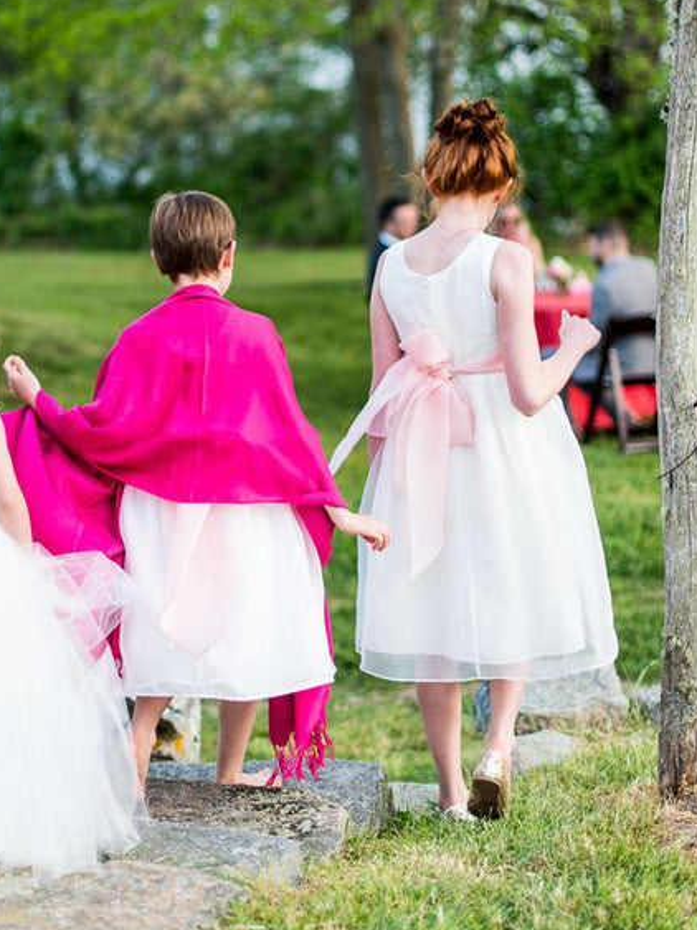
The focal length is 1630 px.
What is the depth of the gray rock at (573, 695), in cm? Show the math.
Opposite edges: (520, 709), (626, 696)
Physical span: about 37.1 cm
Span in pixels = sqrt((626 - 520)^2 + (709 - 696)^2) = 107 px
Distance = focal length * physical span / span in pixels = 1630 * 37.1 / 107 = 565.2 cm
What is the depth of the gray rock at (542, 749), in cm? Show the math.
Opposite edges: (512, 760), (580, 741)
Physical span: about 22.1 cm
Span in pixels = sqrt((580 - 512)^2 + (760 - 741)^2) = 71 px
Distance = focal length * physical span / span in pixels = 1630 * 22.1 / 71 = 507.4 cm
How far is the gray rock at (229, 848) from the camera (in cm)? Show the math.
Opposite edges: (141, 839), (303, 866)
Physical span: about 34.2 cm
Span in pixels = sqrt((303 - 141)^2 + (866 - 839)^2) = 164 px
Distance = focal length * physical span / span in pixels = 1630 * 34.2 / 164 = 339.9 cm
